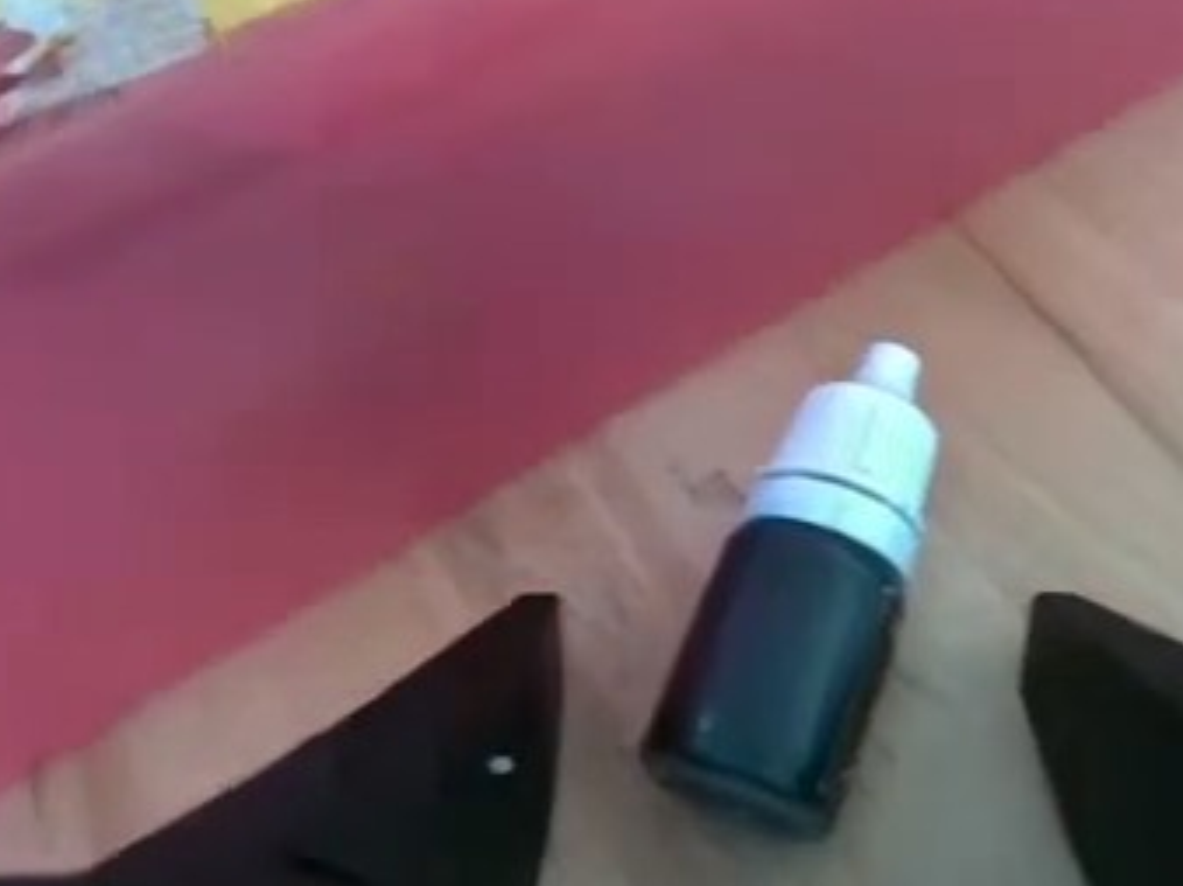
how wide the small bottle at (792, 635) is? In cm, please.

1.7 centimeters

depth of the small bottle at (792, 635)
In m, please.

0.097 meters

